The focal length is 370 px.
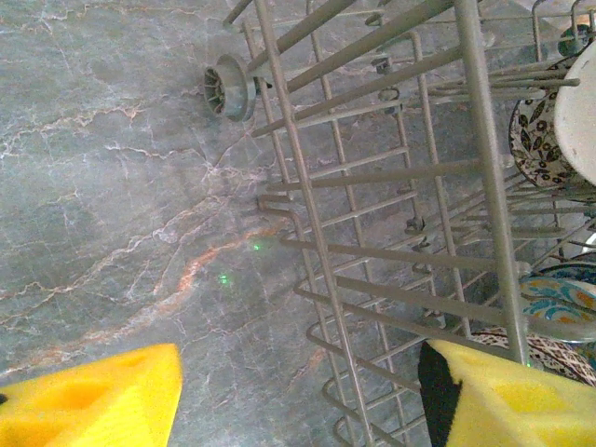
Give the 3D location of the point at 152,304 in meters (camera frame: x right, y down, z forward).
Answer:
(-0.079, 0.044, 0.204)

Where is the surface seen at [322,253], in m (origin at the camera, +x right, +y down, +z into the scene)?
(0.013, 0.013, 0.161)

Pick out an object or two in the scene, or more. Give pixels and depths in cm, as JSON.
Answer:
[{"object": "dark floral bowl", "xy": [528, 131], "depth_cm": 32.6}, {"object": "small grey wheel", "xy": [229, 86], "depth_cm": 18.8}]

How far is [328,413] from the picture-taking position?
0.271 m

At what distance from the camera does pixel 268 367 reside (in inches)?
9.59

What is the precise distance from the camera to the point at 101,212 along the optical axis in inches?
7.47

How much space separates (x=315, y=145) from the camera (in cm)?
26.2

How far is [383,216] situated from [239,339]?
150mm

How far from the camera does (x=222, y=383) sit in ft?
0.742

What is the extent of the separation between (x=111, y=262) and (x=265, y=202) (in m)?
0.098

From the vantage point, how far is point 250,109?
198 mm

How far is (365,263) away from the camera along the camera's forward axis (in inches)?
11.14

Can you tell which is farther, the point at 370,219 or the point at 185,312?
the point at 370,219

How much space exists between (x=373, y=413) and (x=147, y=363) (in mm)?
268

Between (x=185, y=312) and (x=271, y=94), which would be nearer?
(x=185, y=312)

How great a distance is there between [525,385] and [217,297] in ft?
0.590

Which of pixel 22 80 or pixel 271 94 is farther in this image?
pixel 271 94

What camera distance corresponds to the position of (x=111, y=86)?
19.2 cm
